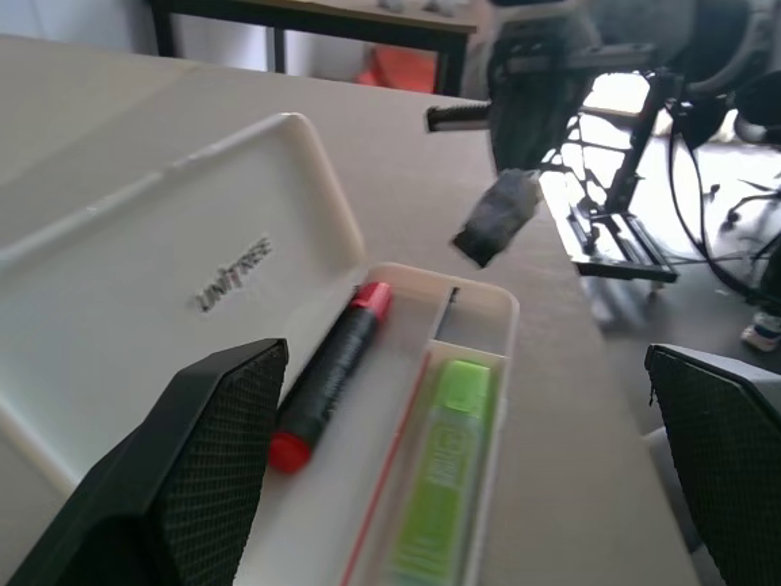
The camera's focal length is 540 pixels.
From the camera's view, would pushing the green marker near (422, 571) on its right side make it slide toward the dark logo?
Yes
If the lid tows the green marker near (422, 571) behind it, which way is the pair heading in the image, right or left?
Left
